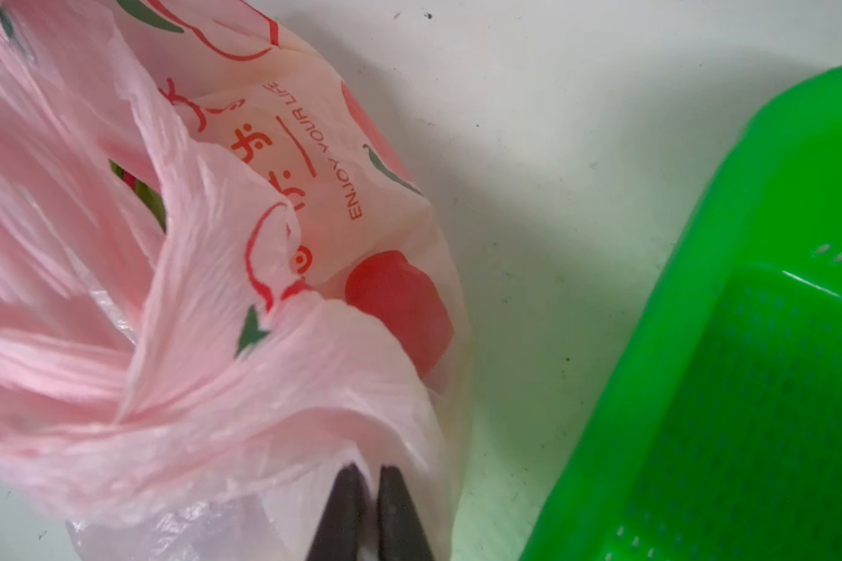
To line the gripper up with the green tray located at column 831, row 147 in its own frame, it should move 16 centimetres right and 6 centimetres up.
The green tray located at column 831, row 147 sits 19 centimetres from the gripper's fingertips.
